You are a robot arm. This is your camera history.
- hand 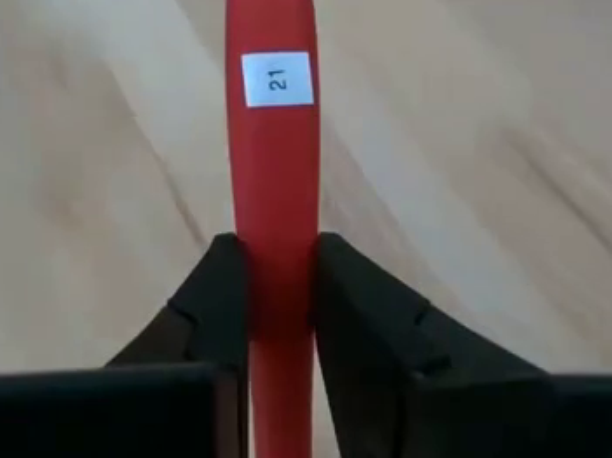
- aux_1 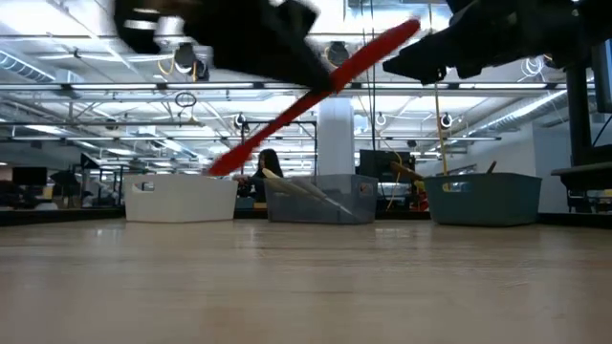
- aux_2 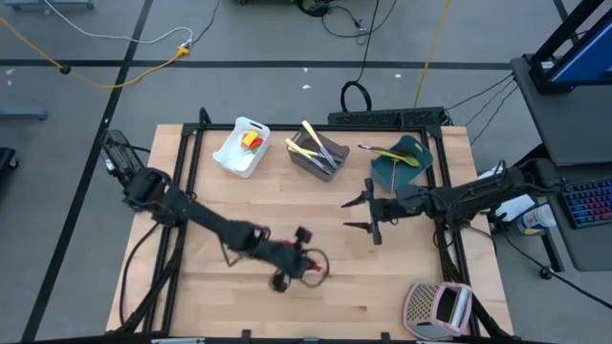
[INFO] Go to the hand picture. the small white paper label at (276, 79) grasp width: 13 mm
